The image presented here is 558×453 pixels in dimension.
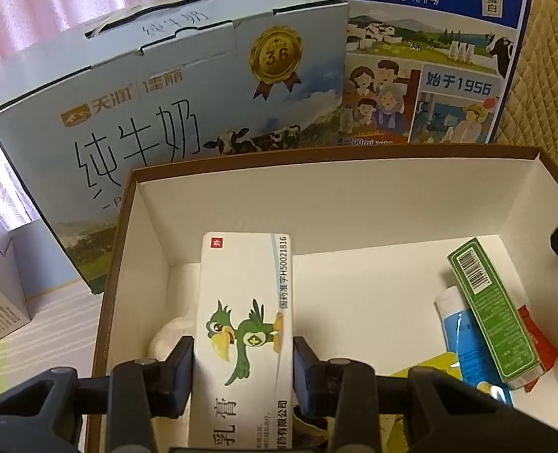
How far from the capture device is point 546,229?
284mm

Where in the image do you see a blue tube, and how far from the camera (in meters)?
[468, 336], 0.273 meters

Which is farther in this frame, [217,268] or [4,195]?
[4,195]

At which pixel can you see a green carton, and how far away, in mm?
(493, 312), 248 mm

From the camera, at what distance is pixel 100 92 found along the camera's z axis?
214 millimetres

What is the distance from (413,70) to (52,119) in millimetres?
337

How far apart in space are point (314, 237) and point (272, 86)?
5.25 inches

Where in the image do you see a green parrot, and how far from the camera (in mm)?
(257,329), 150 mm

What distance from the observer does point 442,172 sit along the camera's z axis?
29.3 centimetres

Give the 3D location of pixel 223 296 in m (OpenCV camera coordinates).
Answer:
(-0.023, 0.029, 0.155)

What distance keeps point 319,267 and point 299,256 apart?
0.02 metres

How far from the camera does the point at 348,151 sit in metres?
0.28

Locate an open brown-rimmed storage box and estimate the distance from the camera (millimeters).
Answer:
(162, 212), 293 millimeters

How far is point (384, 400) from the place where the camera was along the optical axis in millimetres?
91

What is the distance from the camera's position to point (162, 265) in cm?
31.6

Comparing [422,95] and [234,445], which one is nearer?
[234,445]

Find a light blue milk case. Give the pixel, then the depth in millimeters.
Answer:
(162,95), 242 millimeters

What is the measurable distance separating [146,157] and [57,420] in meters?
0.23

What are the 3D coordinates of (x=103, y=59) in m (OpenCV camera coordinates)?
(-0.106, -0.106, 0.204)

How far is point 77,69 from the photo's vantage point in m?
0.20

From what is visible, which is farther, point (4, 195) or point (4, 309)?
point (4, 195)

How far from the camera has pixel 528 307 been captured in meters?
0.31

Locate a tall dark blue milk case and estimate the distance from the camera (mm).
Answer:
[425, 33], 329 mm
